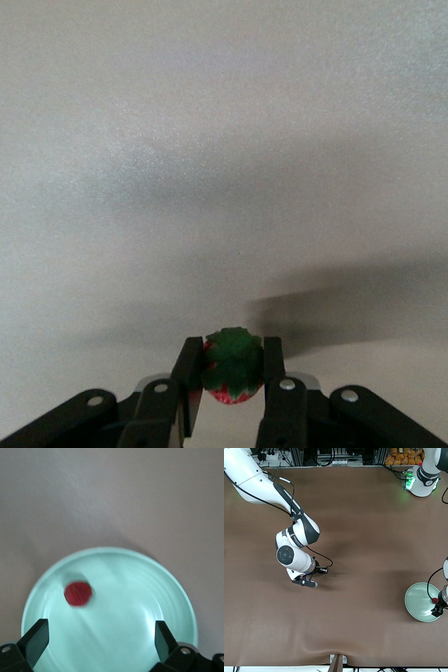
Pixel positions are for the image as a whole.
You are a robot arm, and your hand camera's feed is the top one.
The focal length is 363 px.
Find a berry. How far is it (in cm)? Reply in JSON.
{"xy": [231, 365], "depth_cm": 14.3}
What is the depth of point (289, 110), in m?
0.15
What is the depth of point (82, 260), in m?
0.19
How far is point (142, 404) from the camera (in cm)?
10.8
